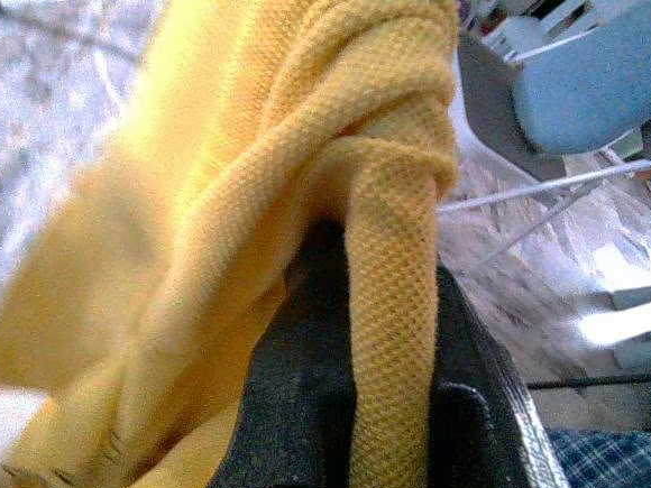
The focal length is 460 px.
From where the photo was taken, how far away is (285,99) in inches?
2.49

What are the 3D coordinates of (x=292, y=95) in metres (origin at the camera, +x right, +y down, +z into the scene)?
(-0.005, -0.021, 0.063)

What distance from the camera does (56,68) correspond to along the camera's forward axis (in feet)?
3.004

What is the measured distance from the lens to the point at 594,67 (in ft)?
2.946

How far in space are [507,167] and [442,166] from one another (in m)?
0.910

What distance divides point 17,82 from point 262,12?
1.027 metres

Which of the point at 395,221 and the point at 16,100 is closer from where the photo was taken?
the point at 395,221

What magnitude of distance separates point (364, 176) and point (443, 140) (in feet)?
0.044

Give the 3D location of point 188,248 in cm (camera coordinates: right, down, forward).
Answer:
(-2.2, 0.1, 7.1)

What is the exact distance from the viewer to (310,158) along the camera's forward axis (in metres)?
0.062

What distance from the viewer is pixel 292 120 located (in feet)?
0.199

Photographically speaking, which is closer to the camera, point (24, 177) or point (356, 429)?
point (356, 429)

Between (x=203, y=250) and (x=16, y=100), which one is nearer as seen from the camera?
(x=203, y=250)

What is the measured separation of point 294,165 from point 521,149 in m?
0.970

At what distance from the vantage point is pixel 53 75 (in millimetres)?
907

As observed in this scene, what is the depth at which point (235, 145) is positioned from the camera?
0.072m

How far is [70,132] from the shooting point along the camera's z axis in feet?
2.889

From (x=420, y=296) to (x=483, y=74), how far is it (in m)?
1.038

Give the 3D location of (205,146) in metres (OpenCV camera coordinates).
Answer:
(-0.020, -0.017, 0.077)

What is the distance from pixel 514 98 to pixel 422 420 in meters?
1.063

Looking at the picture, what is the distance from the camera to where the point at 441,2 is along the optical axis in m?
0.061
